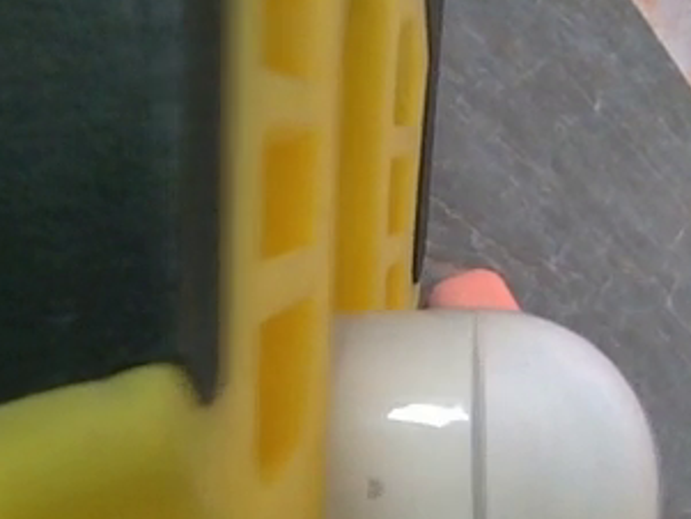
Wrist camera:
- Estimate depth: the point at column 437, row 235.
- 47.3 cm.
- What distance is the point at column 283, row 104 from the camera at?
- 5.3 cm.
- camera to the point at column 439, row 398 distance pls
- 6.8 cm.
